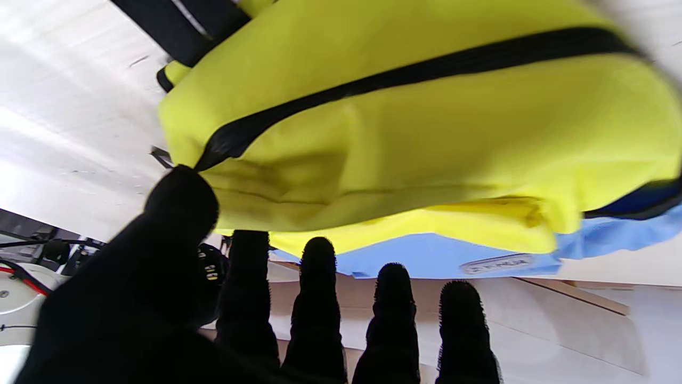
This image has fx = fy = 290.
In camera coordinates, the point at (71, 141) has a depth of 331 millimetres.
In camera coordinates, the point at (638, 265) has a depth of 373 millimetres.
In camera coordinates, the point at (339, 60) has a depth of 132 millimetres.
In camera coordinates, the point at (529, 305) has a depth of 537 millimetres.
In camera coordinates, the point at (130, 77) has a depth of 217 millimetres.
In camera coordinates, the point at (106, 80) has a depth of 225 millimetres.
